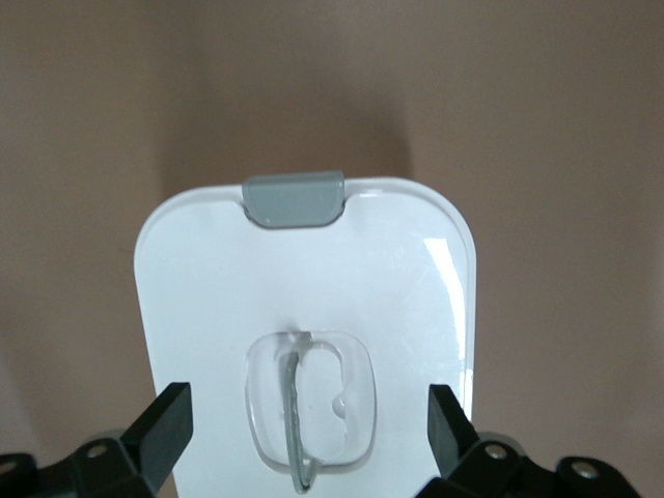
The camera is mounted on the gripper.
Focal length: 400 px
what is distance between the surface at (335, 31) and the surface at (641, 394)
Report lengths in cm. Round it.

Estimated: 51cm.

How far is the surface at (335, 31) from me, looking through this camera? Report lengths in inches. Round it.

I'd say 14in.

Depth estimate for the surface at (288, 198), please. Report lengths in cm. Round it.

Its depth is about 25cm.

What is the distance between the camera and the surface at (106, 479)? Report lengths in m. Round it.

0.09m, roughly.

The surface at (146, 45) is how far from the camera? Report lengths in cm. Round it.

Somewhere near 38cm.

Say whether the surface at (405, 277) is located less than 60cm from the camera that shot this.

yes

